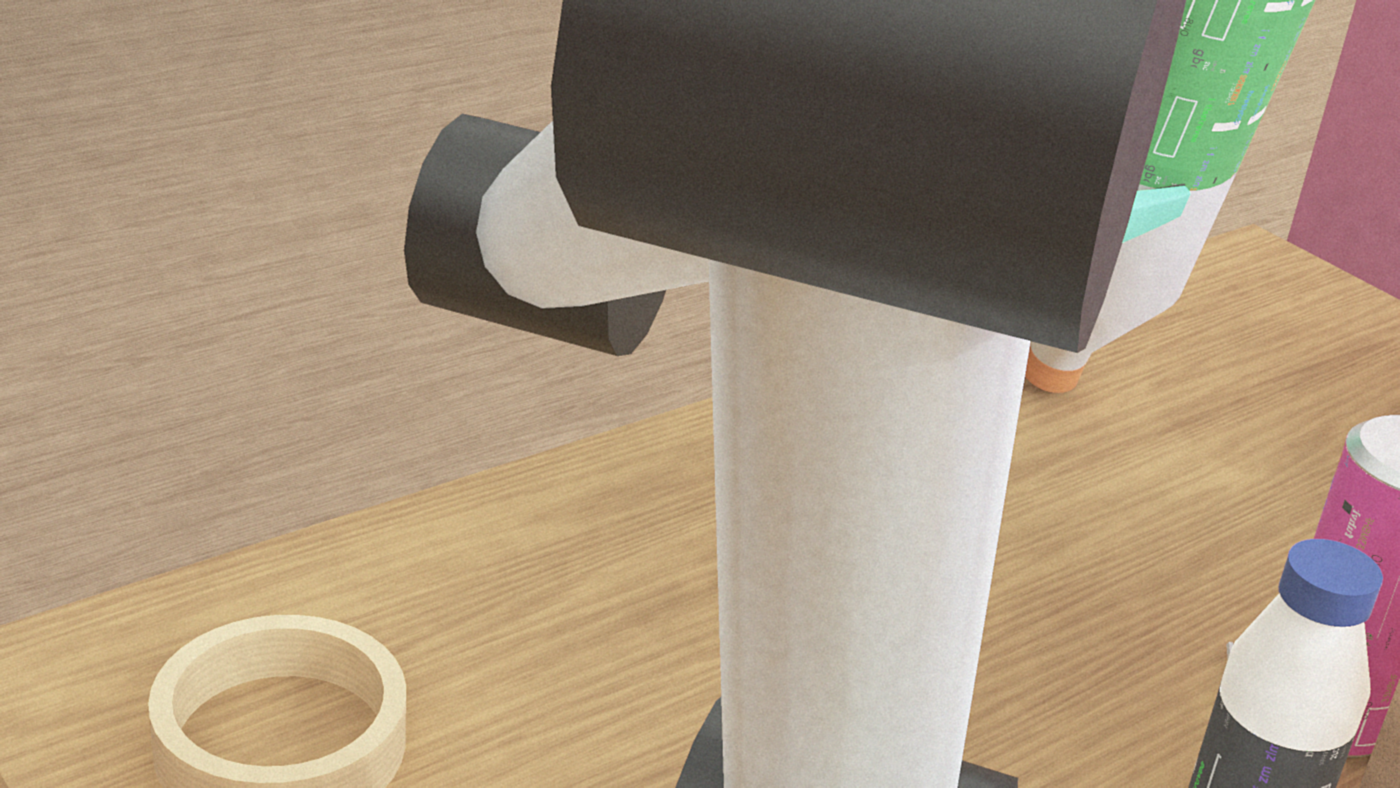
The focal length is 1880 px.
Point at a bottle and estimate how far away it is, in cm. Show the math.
Location: (1295, 677)
Endpoints: (1230, 654), (1368, 697)
Apparent size = sqrt((1368 - 1230)^2 + (697 - 654)^2) = 145 px
Real size: about 4.5 cm
Distance = focal length * real size / apparent size = 1880 * 4.5 / 145 = 58.3 cm
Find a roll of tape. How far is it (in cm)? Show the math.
Location: (276, 657)
Endpoints: (149, 701), (405, 701)
Apparent size = 405 - 149 = 256 px
Real size: about 9.2 cm
Distance = focal length * real size / apparent size = 1880 * 9.2 / 256 = 67.6 cm
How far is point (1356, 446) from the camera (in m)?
0.701
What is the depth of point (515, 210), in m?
0.583
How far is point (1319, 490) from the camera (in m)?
0.919
